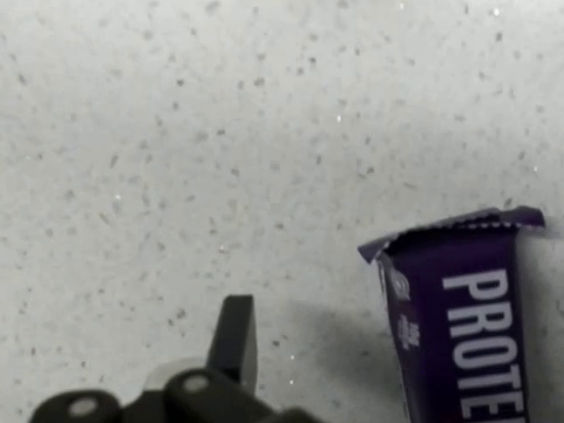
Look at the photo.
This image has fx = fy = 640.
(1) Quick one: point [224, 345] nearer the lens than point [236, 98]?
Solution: yep
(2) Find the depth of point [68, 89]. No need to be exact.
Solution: roughly 0.19 m
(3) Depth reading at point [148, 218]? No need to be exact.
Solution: roughly 0.20 m
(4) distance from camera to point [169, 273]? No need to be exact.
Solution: roughly 0.20 m
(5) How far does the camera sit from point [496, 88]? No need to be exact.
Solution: roughly 0.18 m
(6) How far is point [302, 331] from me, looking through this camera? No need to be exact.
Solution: roughly 0.20 m
